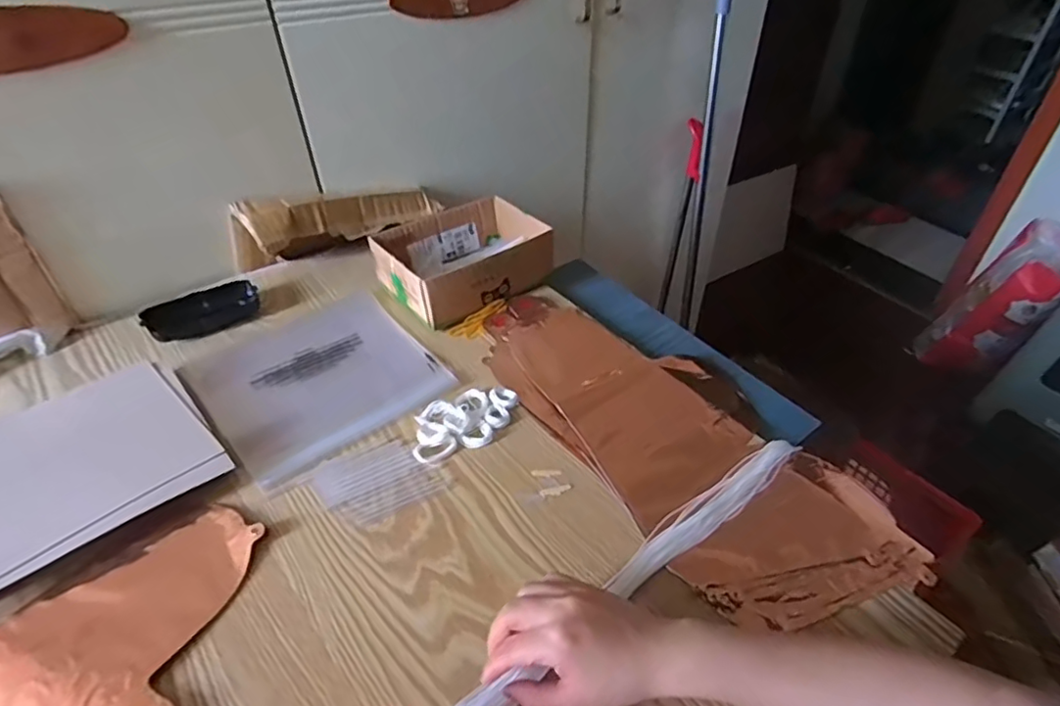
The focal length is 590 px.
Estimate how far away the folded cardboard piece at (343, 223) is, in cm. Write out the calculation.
Endpoints: (234, 262), (442, 206)
Physical span: about 27.2 cm
Span in the image = sqrt((442 - 234)^2 + (262 - 206)^2) = 215 px
Depth = focal length * physical span / span in the image = 590 * 27.2 / 215 = 74.6 cm
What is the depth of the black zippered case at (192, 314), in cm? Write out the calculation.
Endpoints: (142, 326), (258, 287)
Physical span: about 13.4 cm
Span in the image = sqrt((258 - 142)^2 + (326 - 287)^2) = 122 px
Depth = focal length * physical span / span in the image = 590 * 13.4 / 122 = 64.8 cm
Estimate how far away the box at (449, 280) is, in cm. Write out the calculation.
Endpoints: (384, 287), (552, 228)
Physical span: about 21.5 cm
Span in the image = sqrt((552 - 384)^2 + (287 - 228)^2) = 178 px
Depth = focal length * physical span / span in the image = 590 * 21.5 / 178 = 71.3 cm
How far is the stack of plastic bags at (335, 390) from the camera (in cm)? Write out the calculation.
Endpoints: (217, 435), (405, 329)
Physical span: about 22.1 cm
Span in the image = sqrt((405 - 217)^2 + (435 - 329)^2) = 216 px
Depth = focal length * physical span / span in the image = 590 * 22.1 / 216 = 60.4 cm
